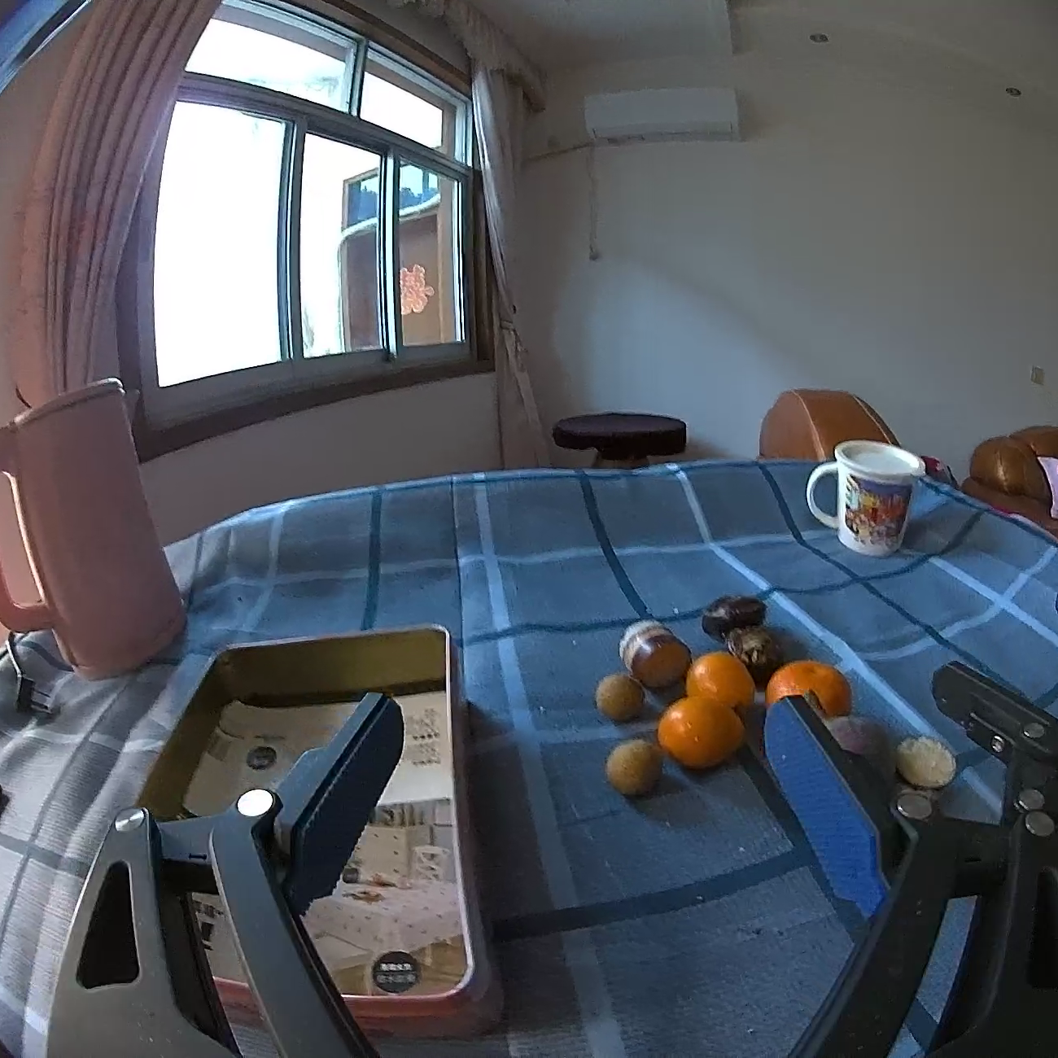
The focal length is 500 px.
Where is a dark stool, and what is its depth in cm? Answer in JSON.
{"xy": [623, 439], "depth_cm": 214.5}
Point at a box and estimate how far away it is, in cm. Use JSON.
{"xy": [397, 934], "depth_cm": 14.1}
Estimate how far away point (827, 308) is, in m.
2.076
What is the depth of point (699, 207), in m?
2.039
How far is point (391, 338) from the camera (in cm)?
171.7
